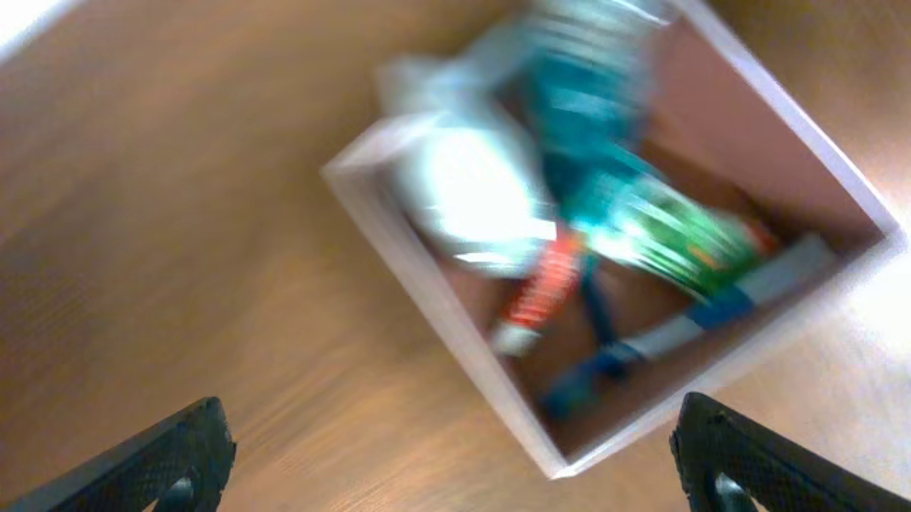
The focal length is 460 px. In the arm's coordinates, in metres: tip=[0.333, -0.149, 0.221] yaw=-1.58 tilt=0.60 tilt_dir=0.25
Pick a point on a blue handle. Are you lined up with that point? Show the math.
Blue handle: pixel (605, 361)
Where the gripper would land, going straight down: (510, 346)
Gap right in the image: about 0.062 m
Gap up in the image: about -0.009 m
Image right, in the arm's axes = (cos(yaw), sin(yaw)) = (cos(-1.58), sin(-1.58)) = (-0.009, -1.000)
Image up, in the arm's axes = (-sin(yaw), cos(yaw)) = (1.000, -0.009)
Move = gap right * image right + gap up * image up = 0.062 * (-0.009, -1.000) + (-0.009) * (1.000, -0.009) = (-0.010, -0.062) m
Goal = tip + move = (0.333, -0.149) + (-0.010, -0.062) = (0.323, -0.211) m
Length of the move = sqrt((-0.010)^2 + (-0.062)^2) = 0.063 m
Lined up (within 0.02 m)? 0.063 >= 0.02, so no
